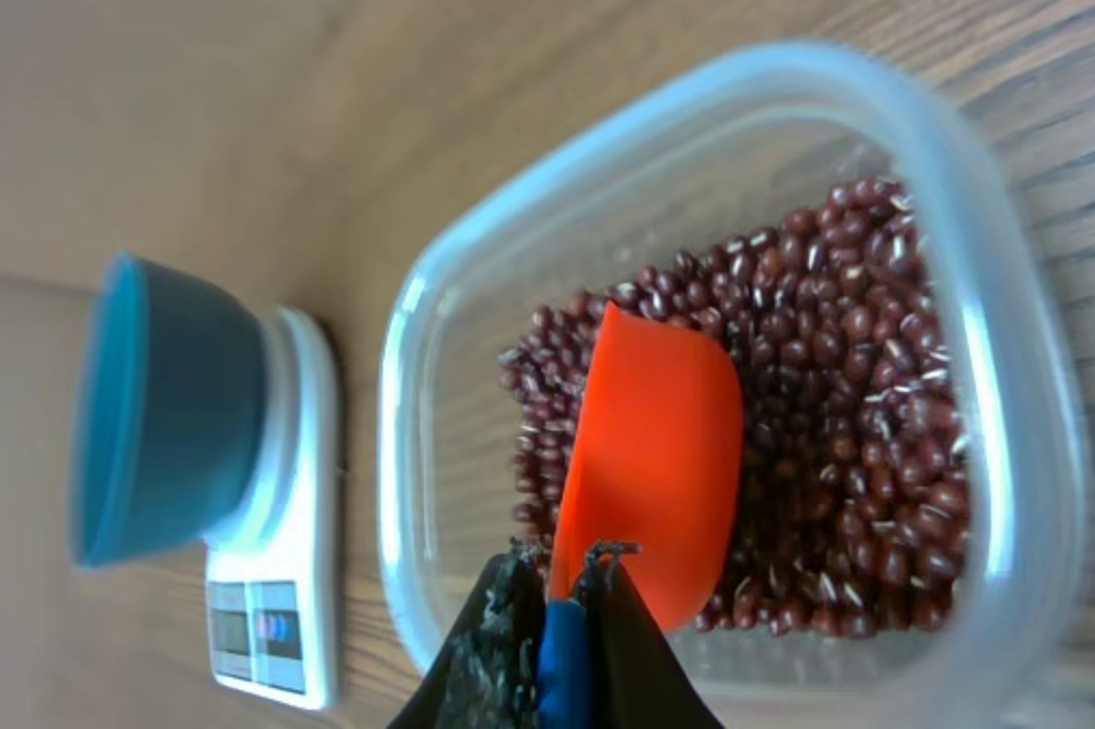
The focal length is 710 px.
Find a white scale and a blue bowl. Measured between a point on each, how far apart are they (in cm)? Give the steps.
White scale: at (269, 570), depth ≈ 38.0 cm
Blue bowl: at (167, 429), depth ≈ 32.0 cm
Offset in the image plane ≈ 8.7 cm
Depth offset = 38.0 - 32.0 = 6.0 cm
Distance = √(offset in the image plane² + depth offset²) = √(8.7² + 6.0²) = 10.6 cm
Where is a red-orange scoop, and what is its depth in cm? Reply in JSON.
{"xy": [658, 438], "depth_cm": 11.8}
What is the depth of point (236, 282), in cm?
57.8
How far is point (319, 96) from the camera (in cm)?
49.6
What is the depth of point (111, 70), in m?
0.54
